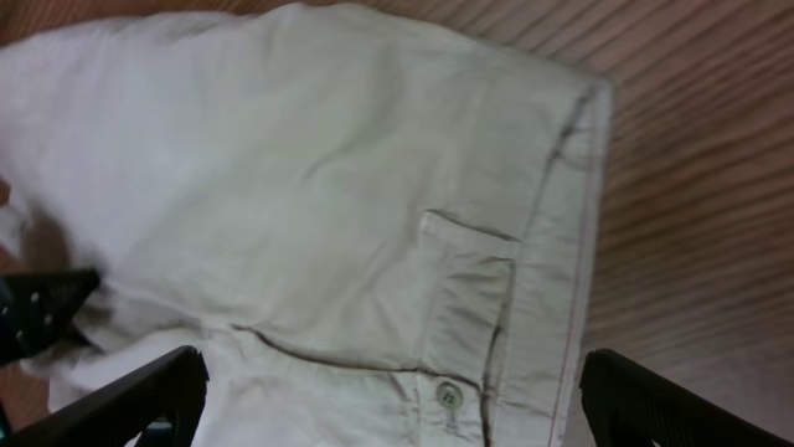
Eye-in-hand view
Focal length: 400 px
Are my fingertips within 4in of the cloth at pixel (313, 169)?
A. No
B. Yes
A.
